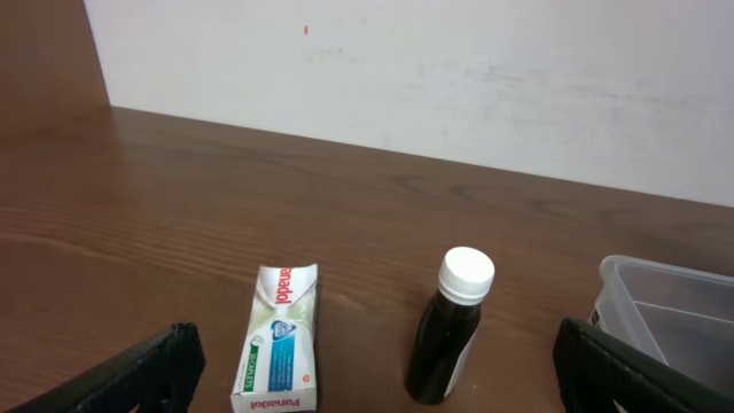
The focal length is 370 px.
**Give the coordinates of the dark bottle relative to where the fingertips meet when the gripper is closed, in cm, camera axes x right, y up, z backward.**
[4.8, -3.4, -12.5]

